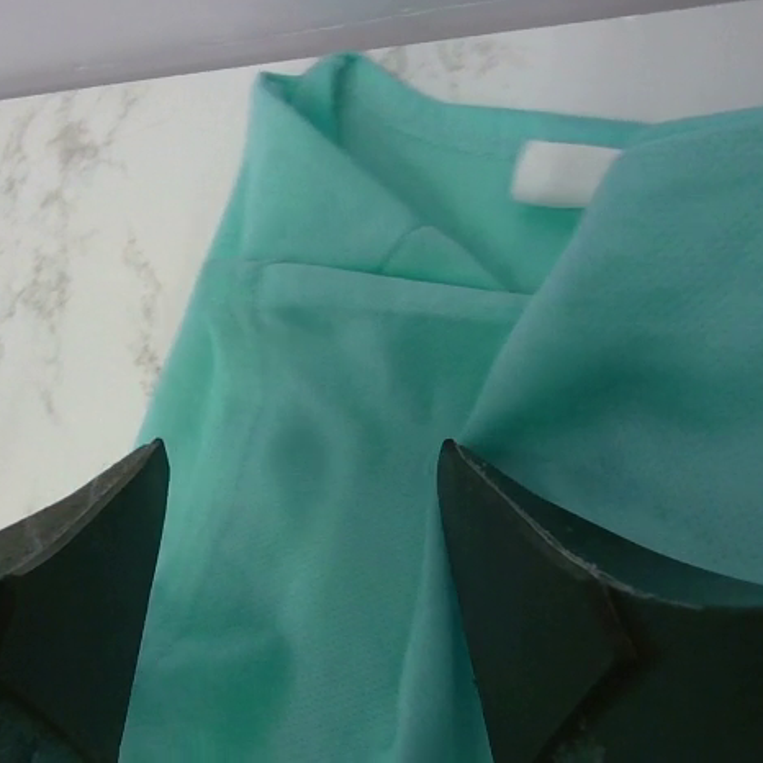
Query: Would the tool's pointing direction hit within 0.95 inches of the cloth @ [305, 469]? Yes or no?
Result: Yes.
